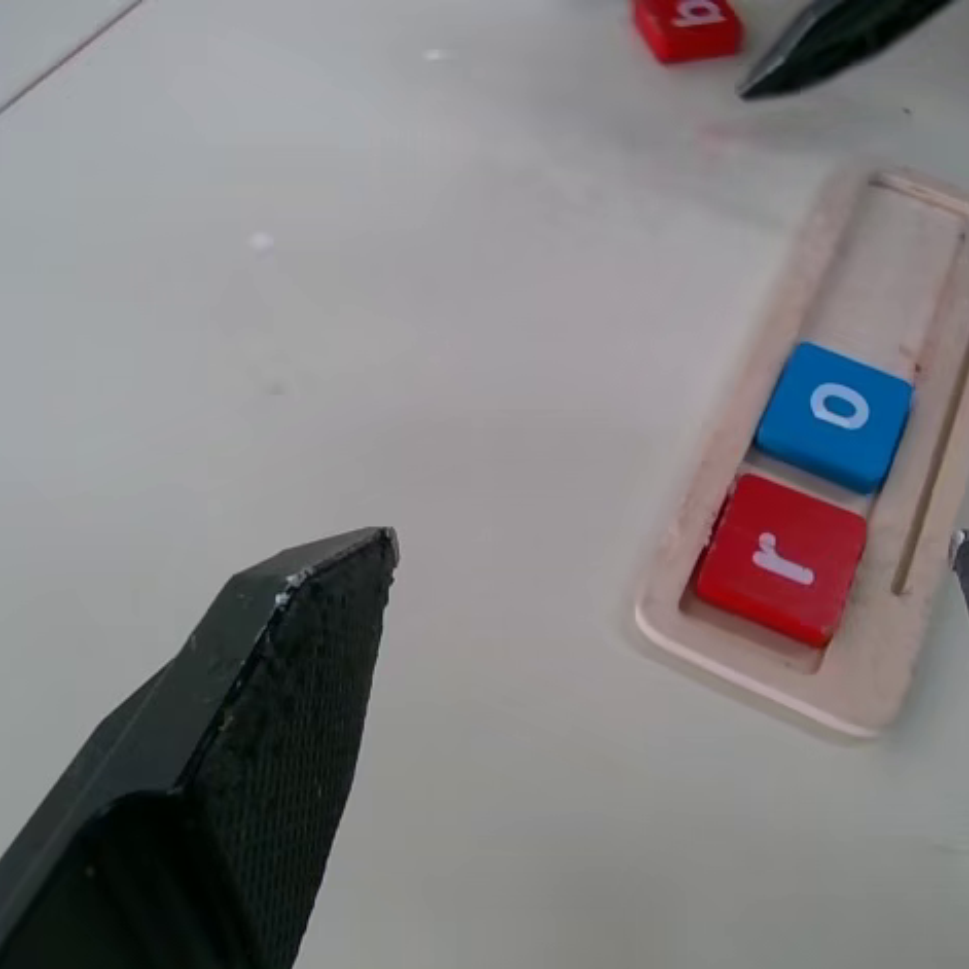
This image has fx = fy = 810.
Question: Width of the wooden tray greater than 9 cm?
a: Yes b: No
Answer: b

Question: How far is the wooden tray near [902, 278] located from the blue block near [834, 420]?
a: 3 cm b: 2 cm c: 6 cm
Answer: c

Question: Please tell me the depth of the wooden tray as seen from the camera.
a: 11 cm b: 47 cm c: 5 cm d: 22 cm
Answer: d

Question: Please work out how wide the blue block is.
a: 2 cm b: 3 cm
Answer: b

